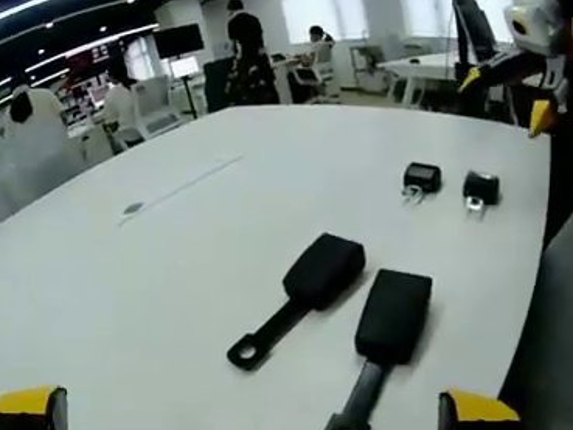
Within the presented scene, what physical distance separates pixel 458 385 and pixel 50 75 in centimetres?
700.5

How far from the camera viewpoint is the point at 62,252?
48.2 centimetres

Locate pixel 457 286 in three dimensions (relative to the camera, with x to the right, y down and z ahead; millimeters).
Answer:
(163, 64, 276)

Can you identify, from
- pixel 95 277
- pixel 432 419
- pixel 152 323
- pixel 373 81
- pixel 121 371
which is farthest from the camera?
pixel 373 81

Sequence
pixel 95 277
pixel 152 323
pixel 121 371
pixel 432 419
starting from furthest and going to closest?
1. pixel 95 277
2. pixel 152 323
3. pixel 121 371
4. pixel 432 419

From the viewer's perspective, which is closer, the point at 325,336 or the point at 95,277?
the point at 325,336

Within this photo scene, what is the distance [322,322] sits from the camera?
274 mm

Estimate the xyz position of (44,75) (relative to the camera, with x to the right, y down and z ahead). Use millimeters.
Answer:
(-4538, -2821, 4638)

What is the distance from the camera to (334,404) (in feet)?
0.67

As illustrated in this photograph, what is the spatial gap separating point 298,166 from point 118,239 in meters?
0.33

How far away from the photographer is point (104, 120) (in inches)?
102.89

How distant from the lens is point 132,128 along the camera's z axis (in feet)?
8.51

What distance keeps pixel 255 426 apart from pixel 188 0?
714.3 cm

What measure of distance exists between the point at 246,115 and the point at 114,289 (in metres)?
0.82

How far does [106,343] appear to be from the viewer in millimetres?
285

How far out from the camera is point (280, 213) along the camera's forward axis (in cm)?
44.7

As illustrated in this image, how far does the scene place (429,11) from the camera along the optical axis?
3.41m

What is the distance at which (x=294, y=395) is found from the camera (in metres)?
0.22

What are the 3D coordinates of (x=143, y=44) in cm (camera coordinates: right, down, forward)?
(-266.5, -338.5, 533.5)

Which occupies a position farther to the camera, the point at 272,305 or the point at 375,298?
the point at 272,305

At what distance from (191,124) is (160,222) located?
725 millimetres

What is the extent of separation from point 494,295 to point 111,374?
0.36m

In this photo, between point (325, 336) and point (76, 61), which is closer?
point (325, 336)
